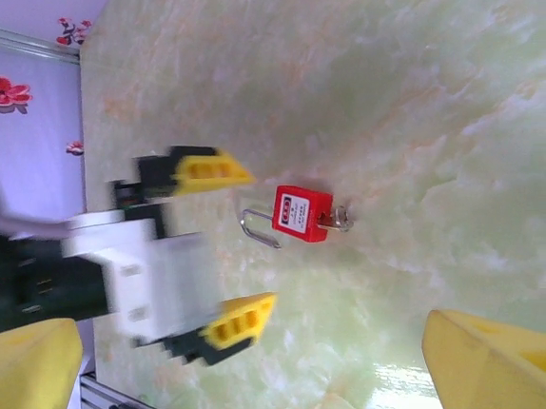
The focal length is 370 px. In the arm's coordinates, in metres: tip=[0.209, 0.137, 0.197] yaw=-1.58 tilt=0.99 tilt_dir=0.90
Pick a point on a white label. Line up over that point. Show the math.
White label: pixel (293, 207)
Where the gripper would land: (501, 266)
Gap right in the picture ~ -0.136 m
Gap up in the picture ~ 0.041 m
Picture right, in the arm's axes = (cos(yaw), sin(yaw)) = (cos(-1.58), sin(-1.58)) = (-0.009, -1.000)
Picture up, in the arm's axes = (-sin(yaw), cos(yaw)) = (1.000, -0.009)
Move = gap right * picture right + gap up * picture up = -0.136 * (-0.009, -1.000) + 0.041 * (1.000, -0.009) = (0.042, 0.136) m
New position = tip + move = (0.209, 0.137) + (0.042, 0.136) = (0.251, 0.273) m
Distance to move = sqrt(0.042**2 + 0.136**2) = 0.142 m
Lined up before the move (within 0.02 m)? 0.142 >= 0.02, so no
